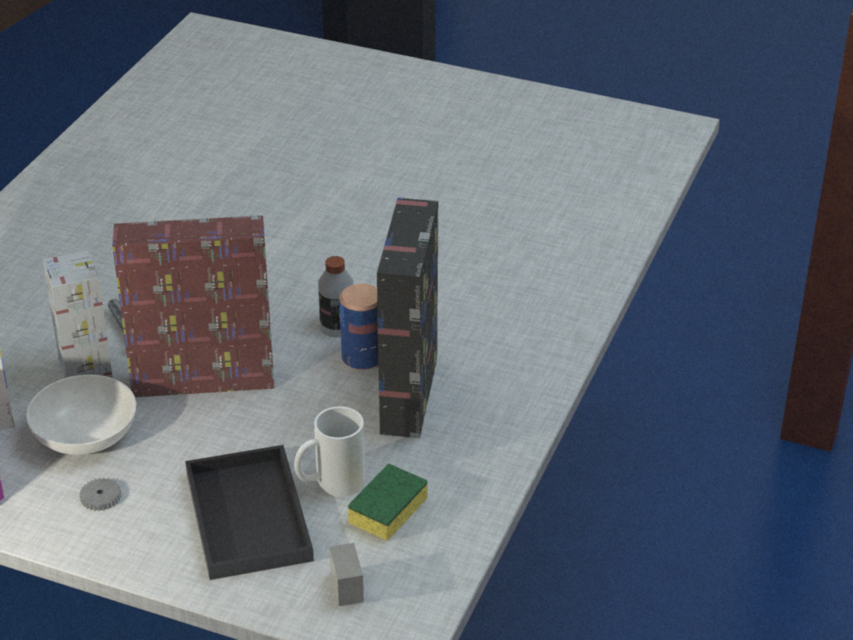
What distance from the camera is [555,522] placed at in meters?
3.78

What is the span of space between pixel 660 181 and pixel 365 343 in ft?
2.39

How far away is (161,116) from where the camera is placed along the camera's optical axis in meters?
3.28

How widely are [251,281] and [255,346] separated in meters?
0.12

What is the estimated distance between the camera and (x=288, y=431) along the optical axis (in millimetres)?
2588

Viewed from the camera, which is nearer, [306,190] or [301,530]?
[301,530]

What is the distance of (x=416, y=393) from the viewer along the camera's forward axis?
2.52 metres

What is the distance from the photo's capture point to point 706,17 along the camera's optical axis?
555.6 cm

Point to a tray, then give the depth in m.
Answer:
(248, 512), 2.450 m

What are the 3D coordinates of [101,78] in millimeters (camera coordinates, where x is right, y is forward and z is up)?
(-964, 5251, 716)

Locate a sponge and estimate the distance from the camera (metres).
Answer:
(387, 501), 2.422 metres

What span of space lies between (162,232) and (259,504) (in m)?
0.41

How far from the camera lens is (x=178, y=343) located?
2591 millimetres

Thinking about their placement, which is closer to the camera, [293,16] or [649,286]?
[649,286]

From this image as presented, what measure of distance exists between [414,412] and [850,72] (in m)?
1.34

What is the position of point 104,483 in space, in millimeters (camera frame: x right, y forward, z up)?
(-452, 2484, -230)

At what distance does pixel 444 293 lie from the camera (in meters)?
2.85

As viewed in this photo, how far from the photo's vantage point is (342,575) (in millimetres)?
2291
